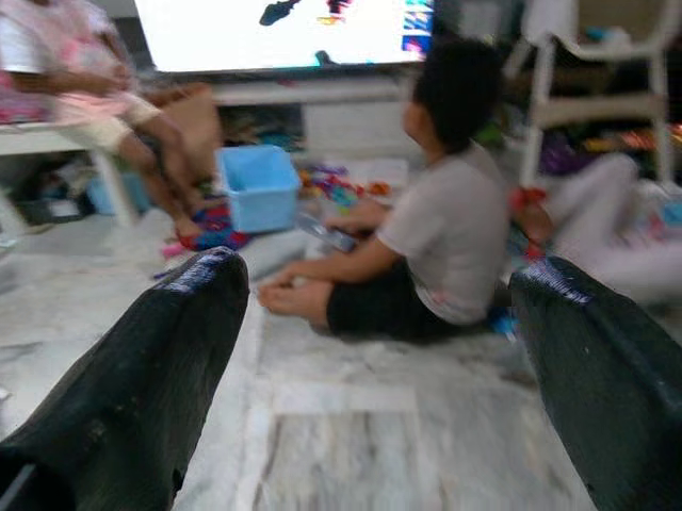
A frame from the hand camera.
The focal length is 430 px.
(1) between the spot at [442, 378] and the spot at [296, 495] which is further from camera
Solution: the spot at [442, 378]
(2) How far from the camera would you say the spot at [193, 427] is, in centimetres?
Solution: 7.4cm
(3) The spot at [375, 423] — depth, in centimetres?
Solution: 94.3cm
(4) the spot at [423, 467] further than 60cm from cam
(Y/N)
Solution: Y
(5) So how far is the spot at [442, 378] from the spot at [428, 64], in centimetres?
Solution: 69.9cm
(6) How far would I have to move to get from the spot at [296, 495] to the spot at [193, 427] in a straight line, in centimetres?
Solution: 88.3cm
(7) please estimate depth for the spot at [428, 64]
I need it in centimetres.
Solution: 85.3cm
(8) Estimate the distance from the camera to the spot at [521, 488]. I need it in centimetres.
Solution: 83.7cm
